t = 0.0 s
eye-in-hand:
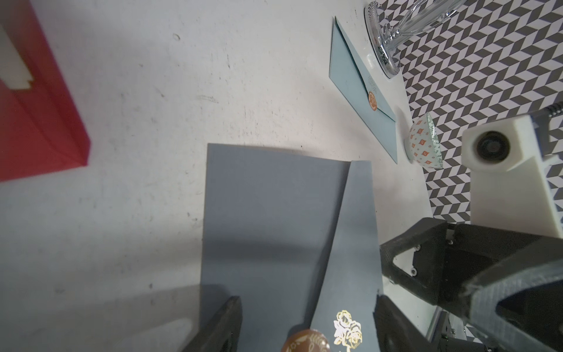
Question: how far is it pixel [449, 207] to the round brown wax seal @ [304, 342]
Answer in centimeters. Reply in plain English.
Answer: A string stretched from pixel [449, 207] to the round brown wax seal @ [304, 342] would measure 63.9 centimetres.

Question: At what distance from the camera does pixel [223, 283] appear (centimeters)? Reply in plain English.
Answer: The estimated depth of pixel [223, 283] from the camera is 10.2 centimetres.

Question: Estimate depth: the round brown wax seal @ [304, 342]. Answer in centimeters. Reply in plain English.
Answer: The scene depth at the round brown wax seal @ [304, 342] is 10.1 centimetres.

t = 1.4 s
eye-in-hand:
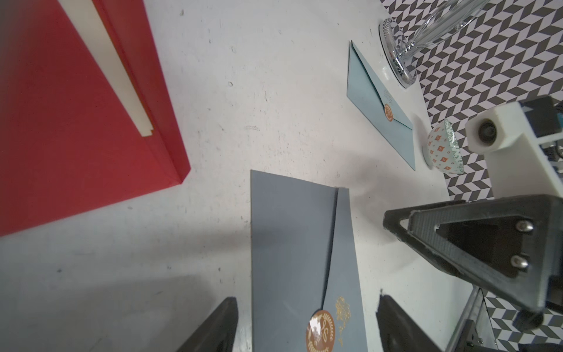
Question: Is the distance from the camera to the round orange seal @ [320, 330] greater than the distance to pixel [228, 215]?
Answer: yes

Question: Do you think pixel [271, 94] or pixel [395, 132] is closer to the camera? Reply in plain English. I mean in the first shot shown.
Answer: From the camera's viewpoint, the closer of pixel [271, 94] and pixel [395, 132] is pixel [271, 94].

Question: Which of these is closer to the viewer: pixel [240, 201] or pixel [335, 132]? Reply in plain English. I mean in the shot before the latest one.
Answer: Depth-wise, of pixel [240, 201] and pixel [335, 132], the nearer is pixel [240, 201].

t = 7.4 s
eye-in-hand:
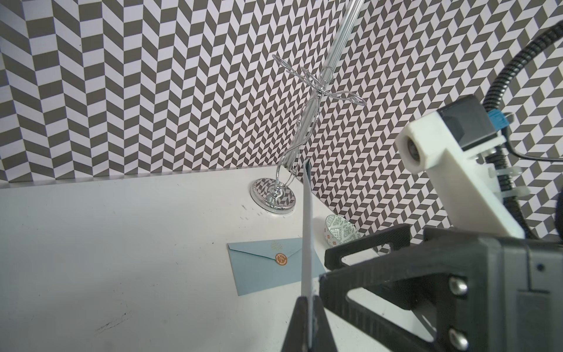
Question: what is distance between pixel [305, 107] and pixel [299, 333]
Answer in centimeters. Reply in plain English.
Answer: Between pixel [305, 107] and pixel [299, 333], the distance is 78.3 centimetres.

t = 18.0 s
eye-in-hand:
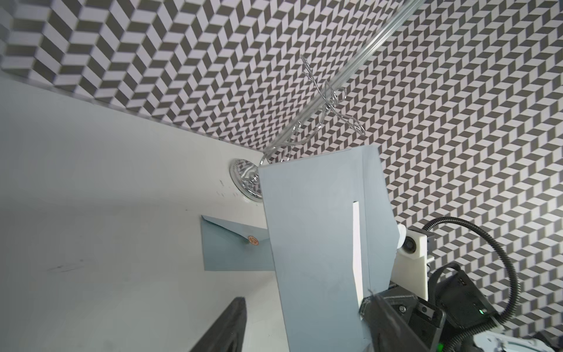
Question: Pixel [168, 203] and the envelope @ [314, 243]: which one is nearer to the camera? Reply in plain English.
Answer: Between pixel [168, 203] and the envelope @ [314, 243], the one more in the foreground is the envelope @ [314, 243].

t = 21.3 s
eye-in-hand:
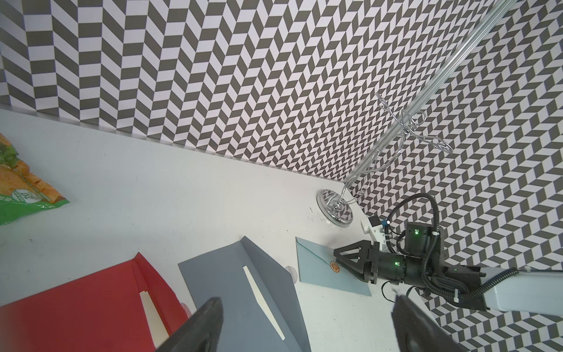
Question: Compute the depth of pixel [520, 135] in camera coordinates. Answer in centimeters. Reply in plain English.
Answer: Pixel [520, 135] has a depth from the camera of 55.6 centimetres.

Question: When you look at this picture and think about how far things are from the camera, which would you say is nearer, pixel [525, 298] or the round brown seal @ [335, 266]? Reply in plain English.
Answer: When pixel [525, 298] and the round brown seal @ [335, 266] are compared by distance to the camera, the closer is pixel [525, 298].

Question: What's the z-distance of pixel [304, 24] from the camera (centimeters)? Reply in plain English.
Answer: Pixel [304, 24] appears at a camera distance of 41.2 centimetres.

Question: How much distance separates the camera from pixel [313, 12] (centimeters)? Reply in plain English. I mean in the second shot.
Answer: Looking through the camera, pixel [313, 12] is about 26.1 centimetres away.

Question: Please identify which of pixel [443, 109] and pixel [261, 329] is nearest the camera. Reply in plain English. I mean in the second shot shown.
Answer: Weighing pixel [443, 109] against pixel [261, 329] for camera distance, the nearer is pixel [261, 329].

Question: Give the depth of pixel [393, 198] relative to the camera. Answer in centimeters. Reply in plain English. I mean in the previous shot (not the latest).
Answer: The range from the camera to pixel [393, 198] is 69.6 centimetres.

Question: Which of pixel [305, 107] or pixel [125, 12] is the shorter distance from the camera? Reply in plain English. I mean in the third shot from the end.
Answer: Of the two, pixel [305, 107] and pixel [125, 12], the one nearest the camera is pixel [125, 12].

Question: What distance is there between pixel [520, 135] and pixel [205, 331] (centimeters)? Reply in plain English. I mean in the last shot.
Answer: The distance of pixel [520, 135] from pixel [205, 331] is about 84.3 centimetres.

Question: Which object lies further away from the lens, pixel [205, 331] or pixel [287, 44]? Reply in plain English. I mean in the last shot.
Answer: Of pixel [205, 331] and pixel [287, 44], the more remote from the camera is pixel [287, 44].

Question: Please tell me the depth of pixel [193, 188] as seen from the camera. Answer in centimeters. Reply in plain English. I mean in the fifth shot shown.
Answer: The distance between the lens and pixel [193, 188] is 41.7 centimetres.

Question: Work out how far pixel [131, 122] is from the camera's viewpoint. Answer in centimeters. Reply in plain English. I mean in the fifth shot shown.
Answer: Measured from the camera, pixel [131, 122] is 40.1 centimetres away.

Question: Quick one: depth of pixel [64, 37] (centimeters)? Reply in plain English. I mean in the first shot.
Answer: From where the picture was taken, pixel [64, 37] is about 7.6 centimetres away.

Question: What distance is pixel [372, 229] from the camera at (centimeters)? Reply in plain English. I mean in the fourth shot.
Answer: The estimated depth of pixel [372, 229] from the camera is 20.4 centimetres.

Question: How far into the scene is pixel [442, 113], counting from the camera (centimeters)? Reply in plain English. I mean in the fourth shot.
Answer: The scene depth at pixel [442, 113] is 63.4 centimetres.

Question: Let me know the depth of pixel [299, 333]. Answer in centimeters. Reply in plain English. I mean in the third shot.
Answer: Pixel [299, 333] sits 6.7 centimetres from the camera.

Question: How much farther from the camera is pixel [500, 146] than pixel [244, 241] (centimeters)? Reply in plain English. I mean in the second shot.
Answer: Compared with pixel [244, 241], pixel [500, 146] is farther from the lens by 2.8 centimetres.

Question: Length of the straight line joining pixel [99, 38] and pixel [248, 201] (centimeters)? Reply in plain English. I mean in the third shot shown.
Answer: The distance of pixel [99, 38] from pixel [248, 201] is about 39.8 centimetres.

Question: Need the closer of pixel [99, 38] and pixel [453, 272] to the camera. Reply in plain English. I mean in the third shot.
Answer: Of pixel [453, 272] and pixel [99, 38], the one nearer the lens is pixel [453, 272].

